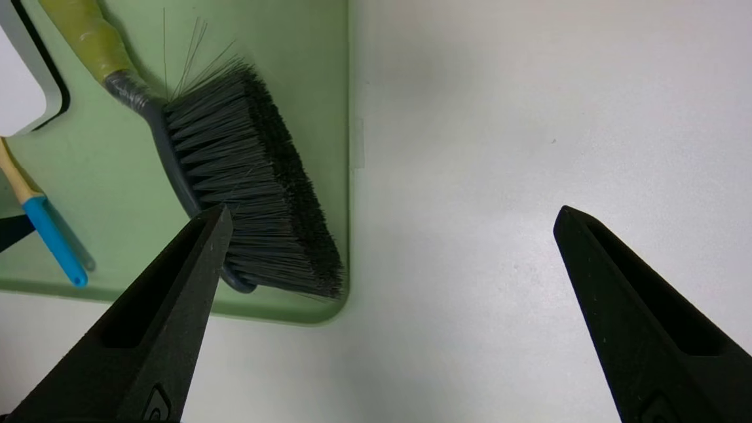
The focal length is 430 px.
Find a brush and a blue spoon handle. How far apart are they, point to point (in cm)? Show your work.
Brush: at (230, 158), depth ≈ 24.6 cm
Blue spoon handle: at (35, 205), depth ≈ 32.8 cm
Gap in the image plane ≈ 17.7 cm
Depth gap = 32.8 - 24.6 = 8.2 cm
Distance = √(gap in the image plane² + depth gap²) = √(17.7² + 8.2²) = 19.5 cm
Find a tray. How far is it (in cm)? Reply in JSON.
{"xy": [87, 158], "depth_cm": 31.9}
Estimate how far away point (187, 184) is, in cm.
25.8
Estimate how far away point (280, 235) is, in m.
0.24
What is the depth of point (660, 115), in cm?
24.2
